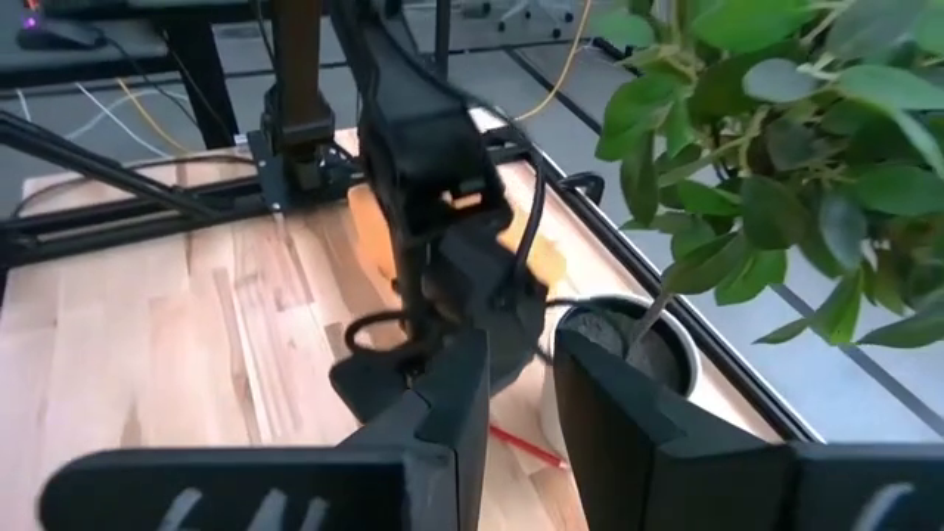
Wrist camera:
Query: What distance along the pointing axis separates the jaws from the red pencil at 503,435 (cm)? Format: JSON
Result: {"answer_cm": 30.6}
